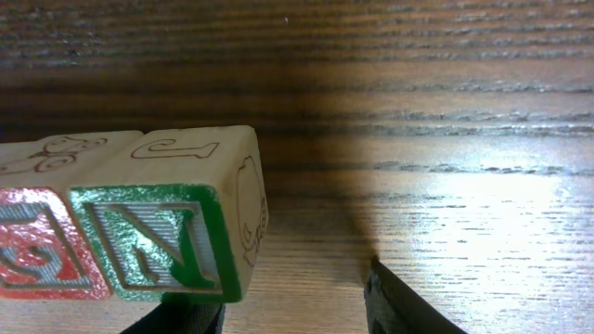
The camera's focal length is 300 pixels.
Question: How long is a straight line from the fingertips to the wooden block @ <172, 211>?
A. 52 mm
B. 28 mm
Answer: A. 52 mm

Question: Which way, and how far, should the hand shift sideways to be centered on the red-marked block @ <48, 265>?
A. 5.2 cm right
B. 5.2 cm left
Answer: B. 5.2 cm left

